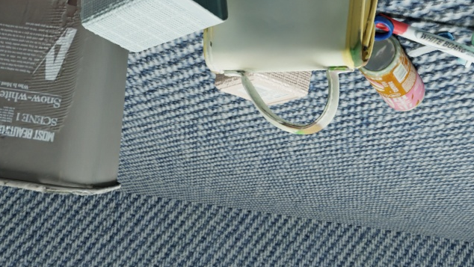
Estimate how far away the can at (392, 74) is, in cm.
87.1
